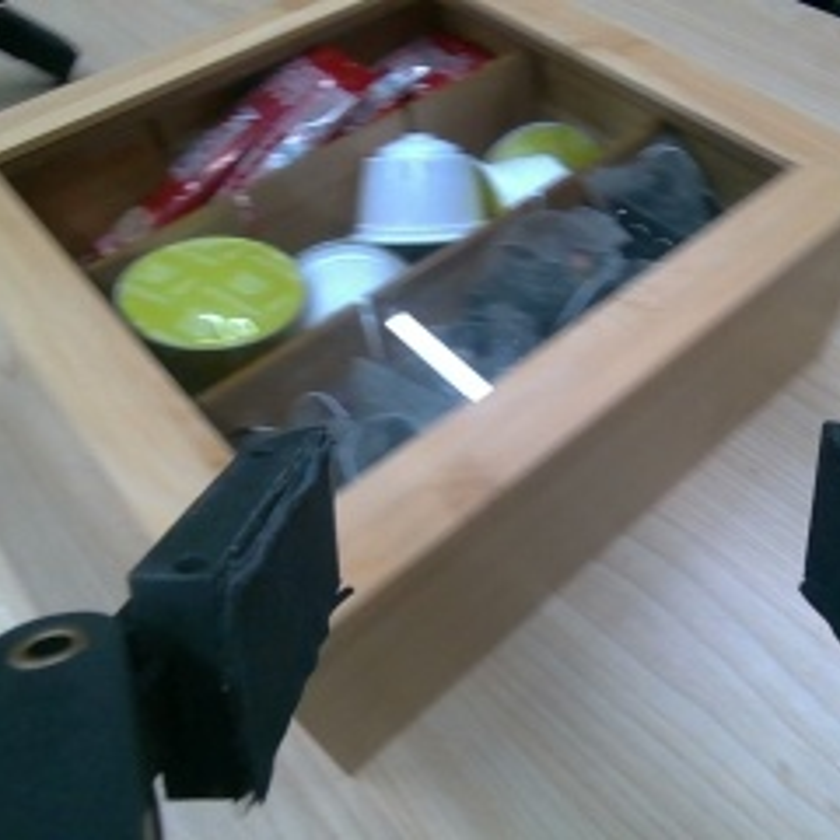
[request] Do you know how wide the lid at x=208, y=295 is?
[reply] Around 5.3 centimetres across.
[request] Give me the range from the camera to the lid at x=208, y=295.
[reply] Roughly 22.5 centimetres.
